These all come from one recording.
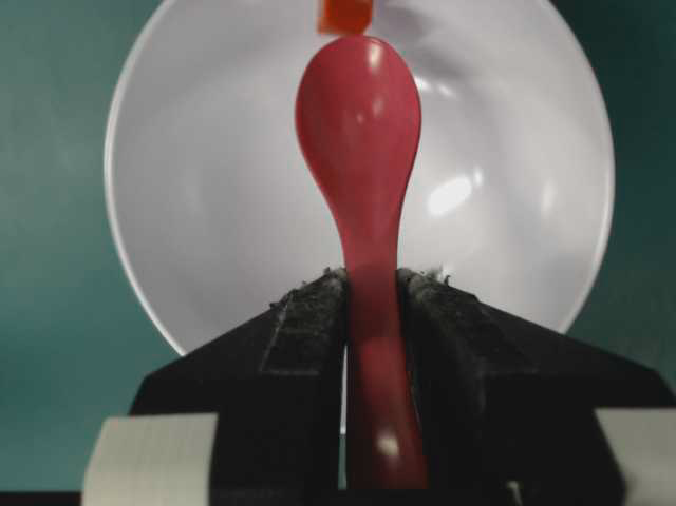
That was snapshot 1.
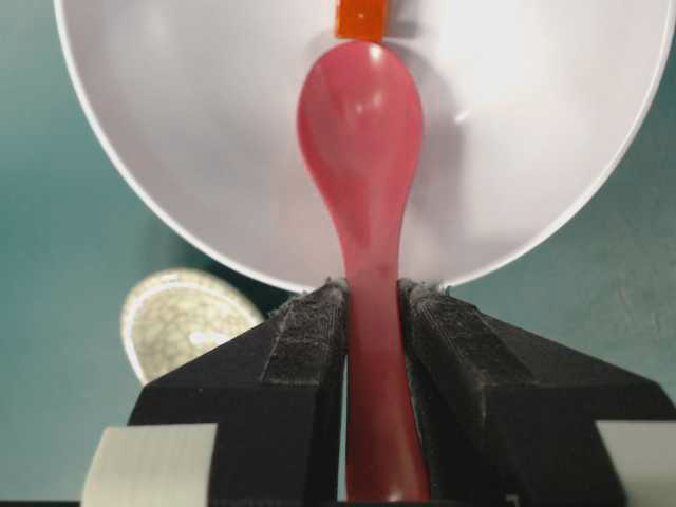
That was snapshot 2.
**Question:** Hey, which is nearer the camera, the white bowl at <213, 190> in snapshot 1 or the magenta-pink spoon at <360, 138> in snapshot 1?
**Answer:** the magenta-pink spoon

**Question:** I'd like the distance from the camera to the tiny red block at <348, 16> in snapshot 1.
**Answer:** 0.233 m

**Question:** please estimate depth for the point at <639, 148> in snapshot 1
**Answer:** 0.254 m

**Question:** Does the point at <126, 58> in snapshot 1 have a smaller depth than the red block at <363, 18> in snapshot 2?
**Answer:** no

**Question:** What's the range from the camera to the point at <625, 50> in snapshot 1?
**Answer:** 0.250 m

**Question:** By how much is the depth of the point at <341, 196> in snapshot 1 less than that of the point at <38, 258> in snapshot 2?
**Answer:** 0.143 m

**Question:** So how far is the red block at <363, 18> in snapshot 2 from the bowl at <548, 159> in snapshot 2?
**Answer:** 0.069 m

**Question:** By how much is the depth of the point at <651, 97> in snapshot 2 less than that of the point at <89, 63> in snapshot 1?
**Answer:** 0.134 m

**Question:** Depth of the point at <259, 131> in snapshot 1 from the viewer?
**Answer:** 0.259 m

